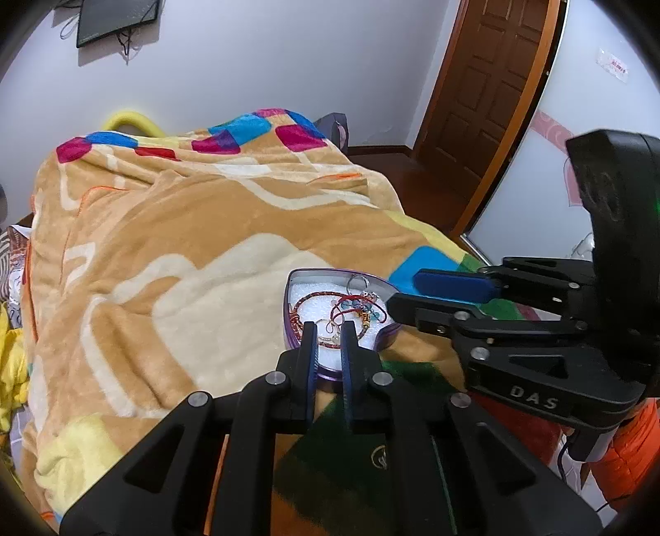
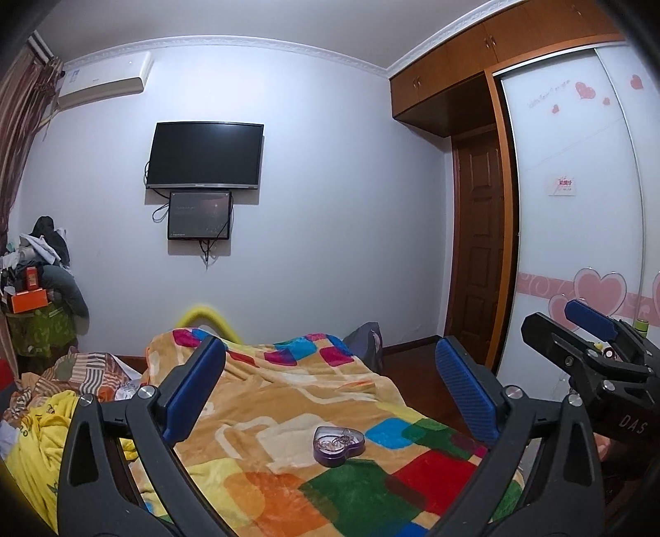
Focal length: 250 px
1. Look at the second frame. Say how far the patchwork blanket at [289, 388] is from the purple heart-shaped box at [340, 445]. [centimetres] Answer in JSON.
{"answer_cm": 22.7}
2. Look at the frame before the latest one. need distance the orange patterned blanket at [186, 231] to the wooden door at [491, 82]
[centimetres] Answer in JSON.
{"answer_cm": 193.0}
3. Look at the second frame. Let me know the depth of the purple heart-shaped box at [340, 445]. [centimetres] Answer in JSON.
{"answer_cm": 39.8}
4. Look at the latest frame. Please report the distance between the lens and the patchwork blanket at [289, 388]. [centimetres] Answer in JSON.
{"answer_cm": 58.7}
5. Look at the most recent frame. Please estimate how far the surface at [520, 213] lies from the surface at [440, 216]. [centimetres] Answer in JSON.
{"answer_cm": 118.5}
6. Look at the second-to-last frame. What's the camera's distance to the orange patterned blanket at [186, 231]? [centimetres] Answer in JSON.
{"answer_cm": 22.6}
